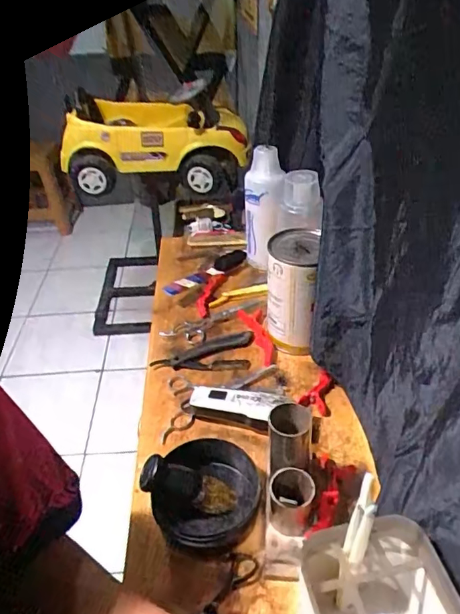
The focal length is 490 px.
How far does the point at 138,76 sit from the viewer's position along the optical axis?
2518 mm

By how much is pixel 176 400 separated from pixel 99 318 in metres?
1.595

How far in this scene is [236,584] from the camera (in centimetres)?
40.7

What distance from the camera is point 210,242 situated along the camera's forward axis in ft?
2.799

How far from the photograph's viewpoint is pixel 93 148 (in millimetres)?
1683

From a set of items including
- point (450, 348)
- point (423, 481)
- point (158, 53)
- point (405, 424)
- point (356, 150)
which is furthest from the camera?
point (158, 53)

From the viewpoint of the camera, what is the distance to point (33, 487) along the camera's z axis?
0.355 meters

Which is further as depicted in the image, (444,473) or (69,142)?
(69,142)

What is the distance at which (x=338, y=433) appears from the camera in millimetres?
528

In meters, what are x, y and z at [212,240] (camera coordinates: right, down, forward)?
(-0.030, -0.118, 0.859)

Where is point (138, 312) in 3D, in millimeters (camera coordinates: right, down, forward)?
(-401, 22, 2135)

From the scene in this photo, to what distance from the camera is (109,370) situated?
1.950m

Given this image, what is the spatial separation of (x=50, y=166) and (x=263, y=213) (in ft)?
7.587

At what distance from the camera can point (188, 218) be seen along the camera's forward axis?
62.67 inches

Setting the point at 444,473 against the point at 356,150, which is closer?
the point at 444,473

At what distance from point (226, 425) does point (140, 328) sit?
1521 millimetres

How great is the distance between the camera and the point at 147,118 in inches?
71.12

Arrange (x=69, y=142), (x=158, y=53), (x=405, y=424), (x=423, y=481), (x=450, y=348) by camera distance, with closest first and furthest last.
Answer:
(x=450, y=348) → (x=423, y=481) → (x=405, y=424) → (x=69, y=142) → (x=158, y=53)

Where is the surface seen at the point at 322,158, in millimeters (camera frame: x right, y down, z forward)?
(99, -160, 521)

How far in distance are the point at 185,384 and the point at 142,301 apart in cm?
169.0

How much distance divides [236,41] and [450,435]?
94.29 inches

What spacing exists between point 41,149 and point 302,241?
2.412m

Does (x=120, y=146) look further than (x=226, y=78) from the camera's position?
No
